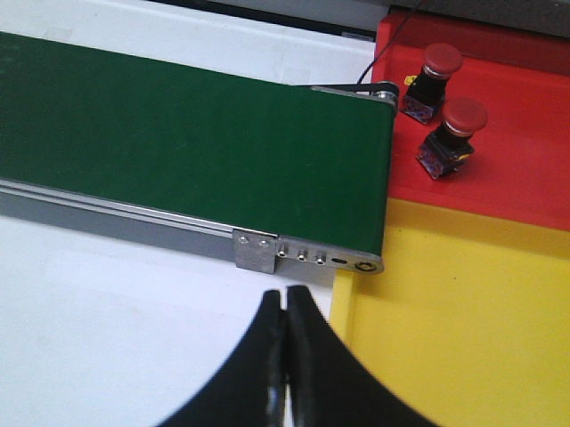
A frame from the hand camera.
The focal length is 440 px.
[request] Give me the range from the camera to the spot at pixel [279, 354]. (Unit: centimeters) Roughly is fine.
[reply] 8 centimeters.
[request] From this vantage point, how far off is the red tray near [525, 133]? (Unit: centimeters) Roughly is fine.
[reply] 47 centimeters.
[request] Could you check if the yellow tray near [454, 330] is closer to the camera than 15 centimeters? Return a boolean.
[reply] False
[request] The spot at pixel [166, 121]: less than 59 centimeters from camera? Return a boolean.
[reply] True
[request] what's the real distance the yellow tray near [454, 330] to the red tray near [525, 133]
(Unit: centimeters) Roughly is fine.
[reply] 24 centimeters.
[request] please estimate depth for the spot at pixel [167, 127]
(Unit: centimeters) Roughly is fine.
[reply] 36 centimeters.
[request] Let me know the depth of the spot at pixel [90, 309]. (Unit: centimeters) Roughly is fine.
[reply] 35 centimeters.
[request] What is the distance between the camera and the spot at pixel [557, 281]? (Unit: centimeters) Roughly is fine.
[reply] 39 centimeters.
